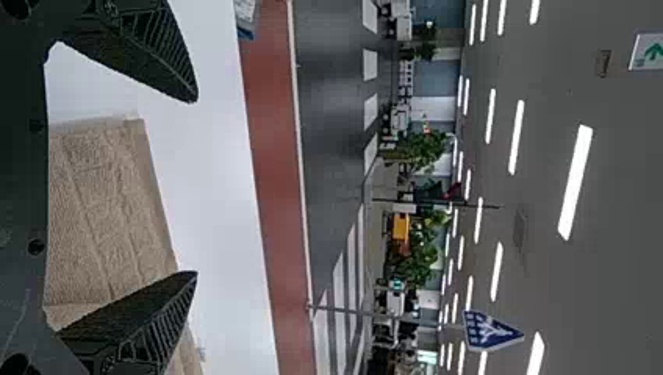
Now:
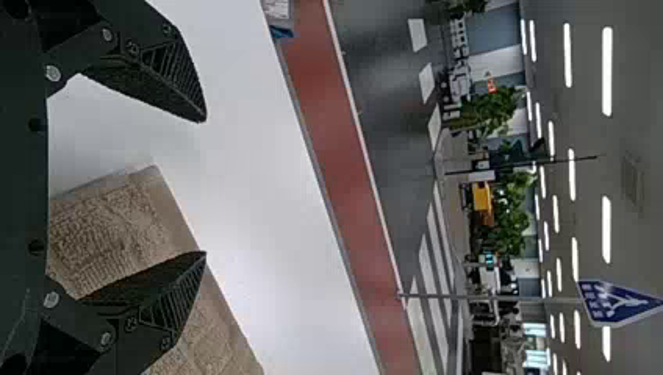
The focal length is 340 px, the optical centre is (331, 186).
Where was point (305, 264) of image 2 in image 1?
[231, 229]
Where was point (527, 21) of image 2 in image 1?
[465, 78]
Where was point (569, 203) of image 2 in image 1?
[473, 245]
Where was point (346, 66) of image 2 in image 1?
[297, 79]
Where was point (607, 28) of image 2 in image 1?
[521, 101]
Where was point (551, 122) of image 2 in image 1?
[469, 171]
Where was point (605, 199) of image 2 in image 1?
[500, 245]
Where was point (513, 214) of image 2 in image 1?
[426, 248]
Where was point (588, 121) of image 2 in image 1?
[497, 176]
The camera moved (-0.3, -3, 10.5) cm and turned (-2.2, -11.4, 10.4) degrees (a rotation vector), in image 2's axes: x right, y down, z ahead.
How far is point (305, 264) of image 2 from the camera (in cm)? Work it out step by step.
In image 1: (231, 229)
Lens distortion: small
With the camera's turn undone = (231, 229) rotated by (2.2, 11.4, -10.4) degrees = (309, 225)
Shift in y = 225 - 264 = -39 px
Pixels from centre = 225 - 186 = 39 px
Depth = (focal length * move down - pixels from centre * move ahead) / shift = (340 * (-3) - 39 * 10.5) / (-39) = (-1020 - 409.5) / (-39) = -1429.5 / (-39) = 36.7 cm
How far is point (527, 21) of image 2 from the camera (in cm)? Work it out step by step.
In image 1: (465, 78)
Lens distortion: small
With the camera's turn undone = (465, 78) rotated by (2.2, 11.4, -10.4) degrees = (527, 20)
Shift in y = 20 - 21 = -1 px, too small to triangulate
Depth ~ 1102.9 cm
